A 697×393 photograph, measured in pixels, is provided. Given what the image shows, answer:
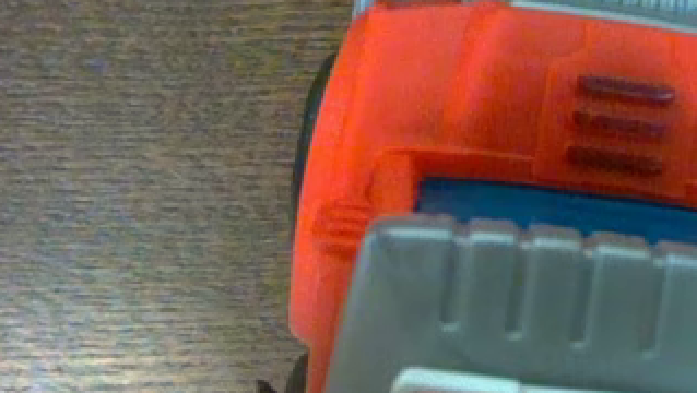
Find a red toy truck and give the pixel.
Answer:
[586, 212]

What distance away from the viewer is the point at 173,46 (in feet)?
0.362

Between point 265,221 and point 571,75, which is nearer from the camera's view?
point 571,75

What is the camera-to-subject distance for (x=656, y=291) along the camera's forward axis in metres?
0.055

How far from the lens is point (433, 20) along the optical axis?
7.4 cm

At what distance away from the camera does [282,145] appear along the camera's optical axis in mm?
112

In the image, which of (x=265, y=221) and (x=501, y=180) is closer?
(x=501, y=180)

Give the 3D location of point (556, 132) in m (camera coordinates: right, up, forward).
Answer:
(0.021, 0.006, 0.068)

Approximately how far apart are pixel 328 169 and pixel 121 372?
0.222 ft

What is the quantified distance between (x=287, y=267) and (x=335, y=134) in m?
0.045

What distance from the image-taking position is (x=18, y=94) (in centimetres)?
11.5

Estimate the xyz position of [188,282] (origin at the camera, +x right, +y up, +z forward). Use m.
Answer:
(-0.024, -0.014, 0.119)

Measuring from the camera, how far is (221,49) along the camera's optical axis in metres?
0.109

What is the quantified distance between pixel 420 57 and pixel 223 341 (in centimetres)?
6.6

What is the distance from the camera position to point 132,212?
0.117 metres

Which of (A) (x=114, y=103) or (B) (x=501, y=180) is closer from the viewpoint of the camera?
(B) (x=501, y=180)

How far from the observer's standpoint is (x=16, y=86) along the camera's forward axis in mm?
115

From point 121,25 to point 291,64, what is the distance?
0.025 m
